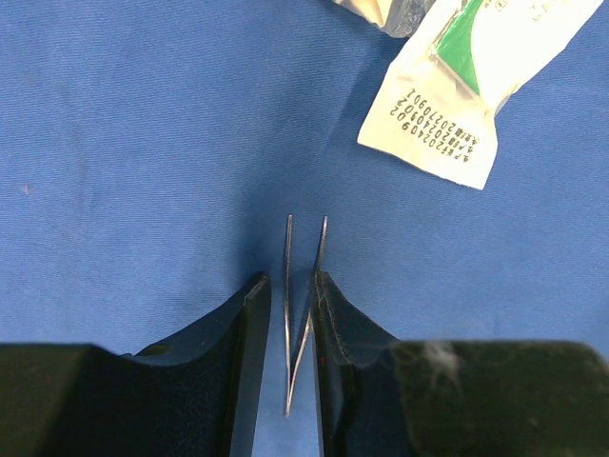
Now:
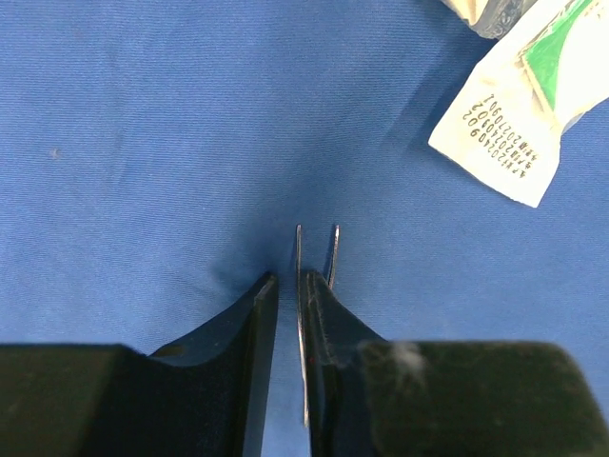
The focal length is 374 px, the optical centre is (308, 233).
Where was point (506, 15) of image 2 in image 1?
[412, 14]
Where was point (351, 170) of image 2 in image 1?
[300, 174]
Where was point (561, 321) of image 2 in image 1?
[531, 296]
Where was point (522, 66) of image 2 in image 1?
[436, 59]
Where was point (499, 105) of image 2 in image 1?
[423, 97]
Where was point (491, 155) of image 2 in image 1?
[428, 145]
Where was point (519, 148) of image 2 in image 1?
[455, 134]
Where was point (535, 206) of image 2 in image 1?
[481, 188]
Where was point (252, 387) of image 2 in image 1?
on the gripper
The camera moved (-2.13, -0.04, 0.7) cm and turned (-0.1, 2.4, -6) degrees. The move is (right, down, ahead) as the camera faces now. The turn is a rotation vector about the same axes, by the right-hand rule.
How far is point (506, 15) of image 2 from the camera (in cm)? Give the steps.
In image 1: (412, 14)
Lens distortion: small
Without the rotation = (412, 14) rotated by (0.1, -2.4, 6) degrees = (417, 27)
Parallax in x = 417 − 506 = -89 px
Pixels from centre = 417 − 308 = 109 px
Depth = (focal length × move right − pixels from centre × move ahead) / parallax = (374 × (-2.13) − 109 × 0.7) / (-89) = (-796.62 − 76.3) / (-89) = -872.92 / (-89) = 9.8 cm
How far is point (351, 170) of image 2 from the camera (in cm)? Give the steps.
In image 1: (300, 174)
Lens distortion: small
Without the rotation = (300, 174) rotated by (0.1, -2.4, 6) degrees = (291, 172)
Parallax in x = 291 − 351 = -60 px
Pixels from centre = 291 − 308 = -17 px
Depth = (focal length × move right − pixels from centre × move ahead) / parallax = (374 × (-2.13) − (-17) × 0.7) / (-60) = (-796.62 − (-11.9)) / (-60) = -784.72 / (-60) = 13.1 cm
